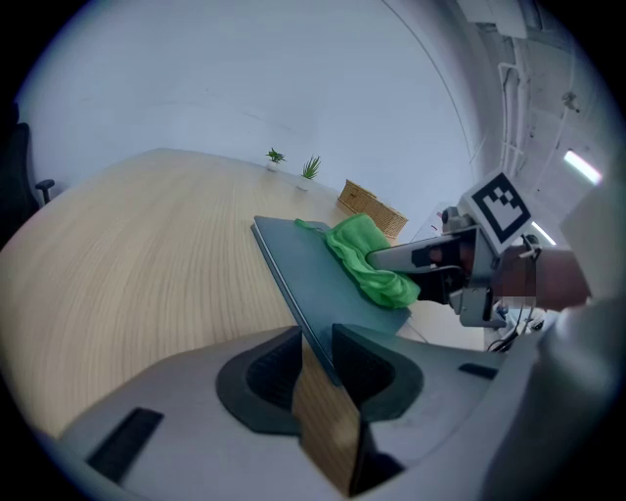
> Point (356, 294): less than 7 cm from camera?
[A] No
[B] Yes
A
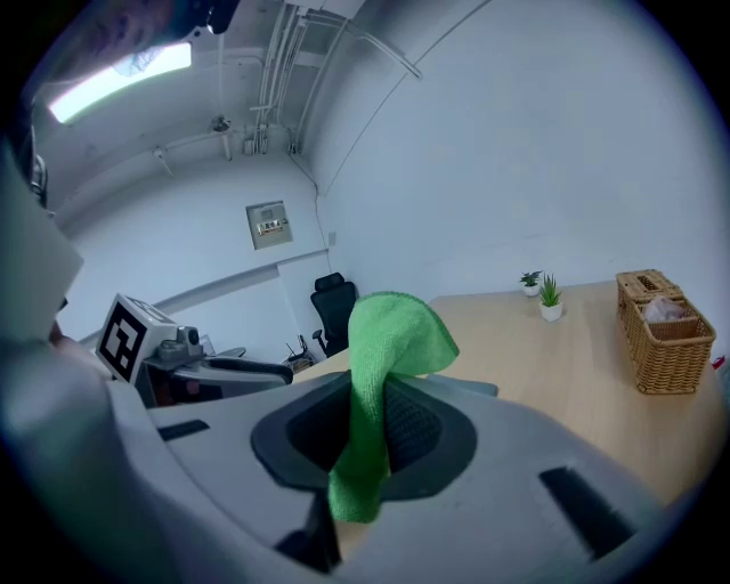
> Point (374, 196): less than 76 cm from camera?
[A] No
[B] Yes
A
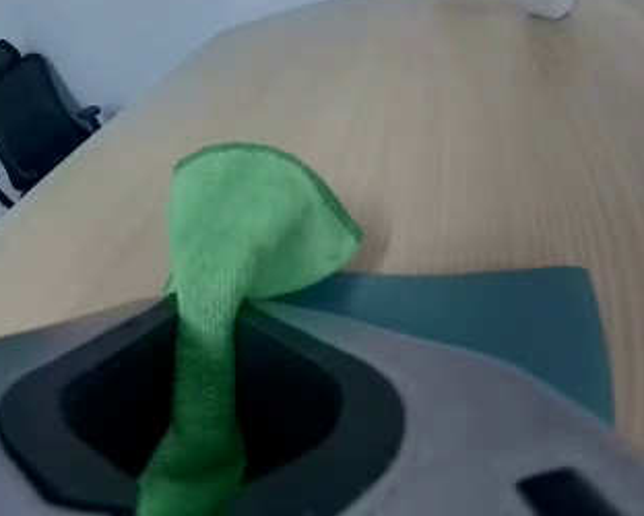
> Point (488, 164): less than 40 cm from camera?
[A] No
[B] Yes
B
